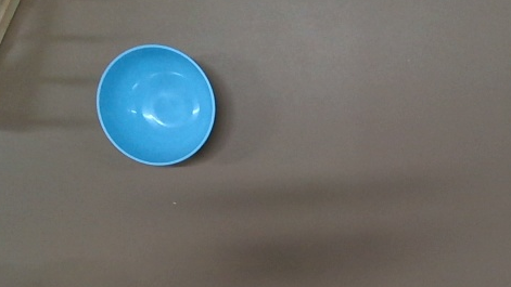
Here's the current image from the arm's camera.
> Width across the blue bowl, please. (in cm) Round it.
about 13 cm
